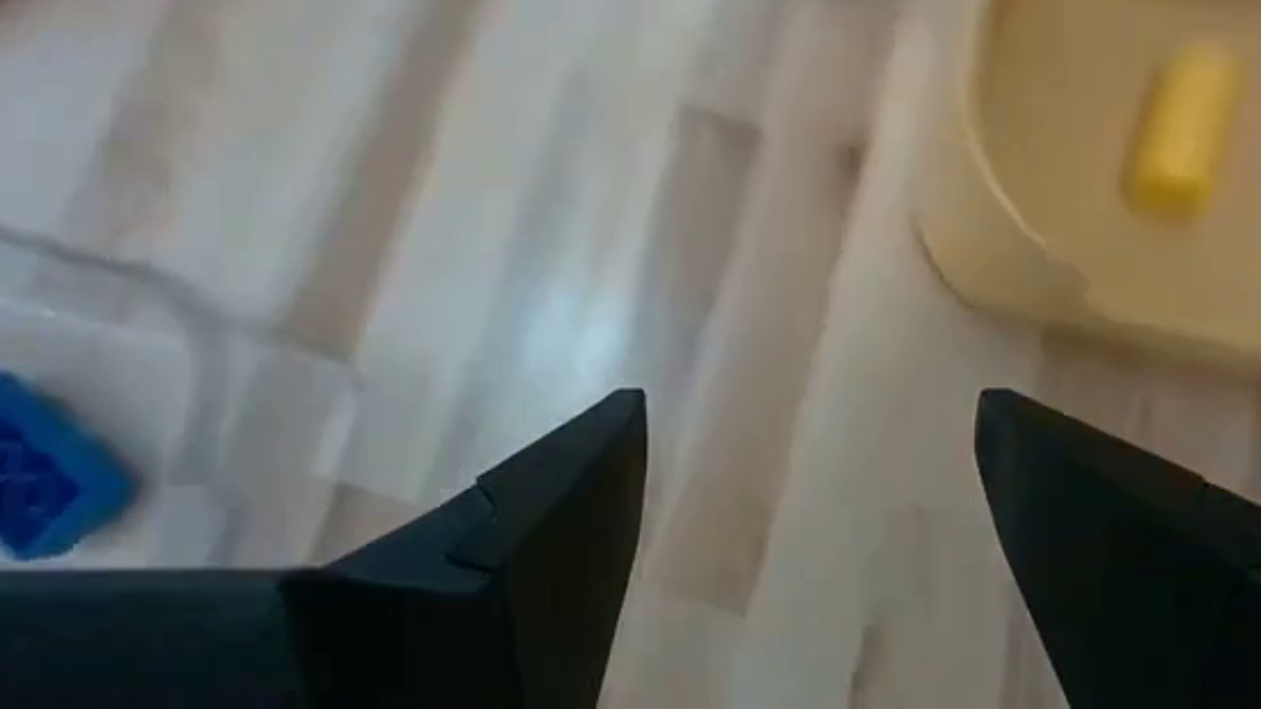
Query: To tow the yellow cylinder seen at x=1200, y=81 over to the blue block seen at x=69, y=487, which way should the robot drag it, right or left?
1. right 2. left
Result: 2
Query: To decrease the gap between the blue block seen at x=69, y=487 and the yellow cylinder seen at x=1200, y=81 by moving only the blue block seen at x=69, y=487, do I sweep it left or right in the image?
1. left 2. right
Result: 2
